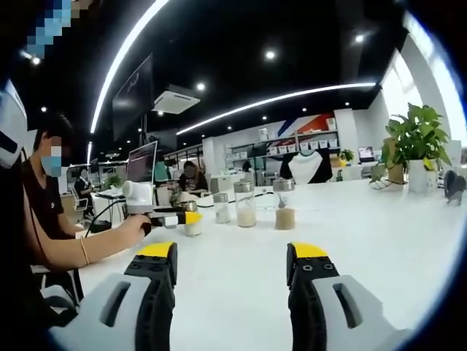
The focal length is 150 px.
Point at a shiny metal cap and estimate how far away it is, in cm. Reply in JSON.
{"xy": [281, 184], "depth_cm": 34.7}
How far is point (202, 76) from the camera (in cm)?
272.7
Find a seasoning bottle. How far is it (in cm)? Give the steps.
Location: (244, 189)
Endpoints: (236, 205), (255, 203)
Size in the image = √((255 - 236)² + (205 - 203)²) = 19 px
Actual size ≈ 5.1 cm
Depth = focal length · actual size / size in the image = 150 · 5.1 / 19 = 40.3 cm
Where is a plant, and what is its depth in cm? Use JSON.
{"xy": [347, 153], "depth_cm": 242.6}
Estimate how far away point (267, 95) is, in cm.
384.2
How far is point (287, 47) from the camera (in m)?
1.93
